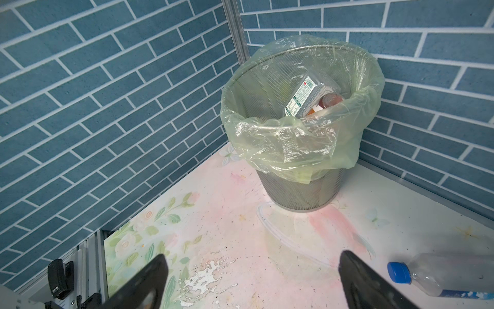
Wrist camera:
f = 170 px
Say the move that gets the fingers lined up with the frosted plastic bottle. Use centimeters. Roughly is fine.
Right by 31 cm, then down by 18 cm.
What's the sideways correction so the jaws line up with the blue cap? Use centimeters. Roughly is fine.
Right by 25 cm.
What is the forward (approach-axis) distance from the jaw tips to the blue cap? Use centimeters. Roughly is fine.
Approximately 12 cm.
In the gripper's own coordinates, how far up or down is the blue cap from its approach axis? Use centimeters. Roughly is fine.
Down by 20 cm.
